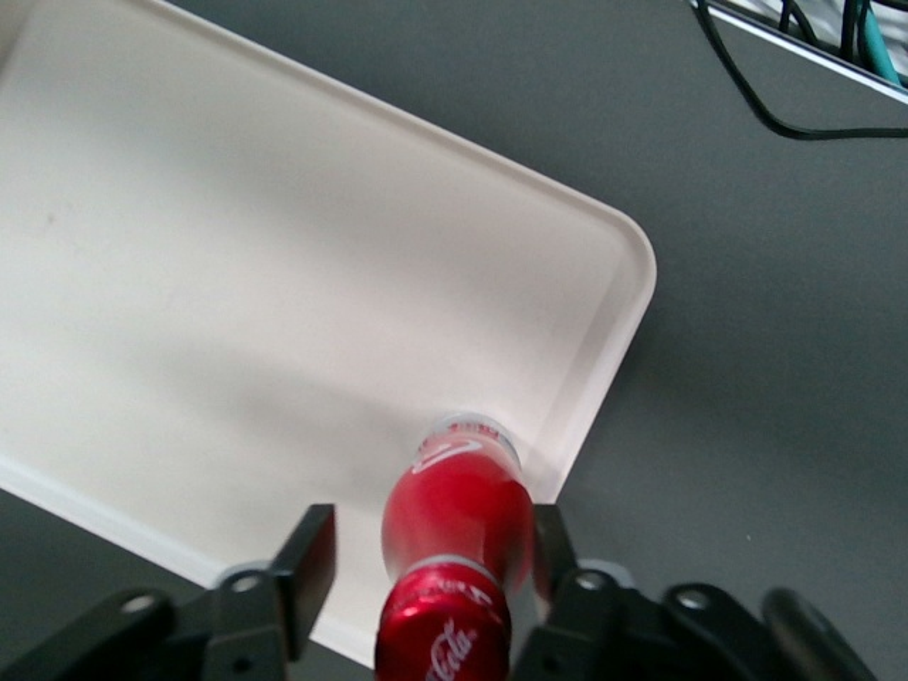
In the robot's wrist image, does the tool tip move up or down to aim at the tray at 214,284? In the picture, up.
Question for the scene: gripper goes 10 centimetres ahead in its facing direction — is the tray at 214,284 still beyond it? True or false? True.
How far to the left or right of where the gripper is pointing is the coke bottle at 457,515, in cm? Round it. About 1 centimetre to the right.
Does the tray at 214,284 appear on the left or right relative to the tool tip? Left, that's it.
